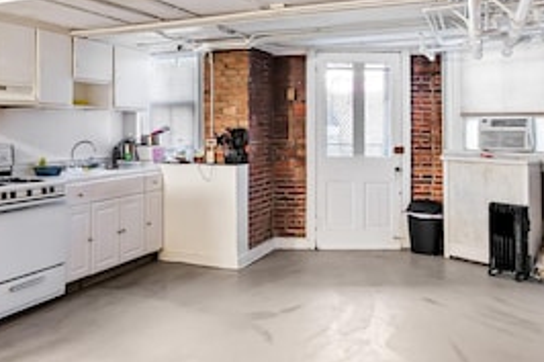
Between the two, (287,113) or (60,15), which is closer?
(60,15)

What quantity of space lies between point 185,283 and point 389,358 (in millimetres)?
2065

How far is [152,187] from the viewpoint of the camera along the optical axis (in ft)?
17.7

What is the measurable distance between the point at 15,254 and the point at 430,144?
4437 mm

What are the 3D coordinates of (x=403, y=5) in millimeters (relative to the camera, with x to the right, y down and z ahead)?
(901, -1245, 3800)

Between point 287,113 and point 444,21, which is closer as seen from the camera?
point 444,21

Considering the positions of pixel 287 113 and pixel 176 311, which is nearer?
pixel 176 311

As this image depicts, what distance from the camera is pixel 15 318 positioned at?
149 inches

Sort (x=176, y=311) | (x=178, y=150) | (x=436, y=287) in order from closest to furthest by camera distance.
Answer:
1. (x=176, y=311)
2. (x=436, y=287)
3. (x=178, y=150)

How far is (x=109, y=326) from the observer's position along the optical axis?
147 inches

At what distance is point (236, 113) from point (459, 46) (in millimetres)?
2372

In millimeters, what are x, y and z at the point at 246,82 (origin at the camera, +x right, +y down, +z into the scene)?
(-302, -1061, 5664)

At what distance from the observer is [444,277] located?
17.0 ft

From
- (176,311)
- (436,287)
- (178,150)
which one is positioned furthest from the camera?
(178,150)

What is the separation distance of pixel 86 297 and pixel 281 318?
1.61 m

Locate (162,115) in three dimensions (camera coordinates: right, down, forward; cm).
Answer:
(-134, -80, 630)

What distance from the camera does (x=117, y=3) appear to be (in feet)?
12.8

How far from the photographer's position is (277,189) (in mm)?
6305

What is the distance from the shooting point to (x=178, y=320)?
154 inches

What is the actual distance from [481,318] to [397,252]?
6.58ft

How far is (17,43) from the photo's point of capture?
4142mm

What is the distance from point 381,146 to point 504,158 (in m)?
1.26

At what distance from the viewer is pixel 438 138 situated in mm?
6147
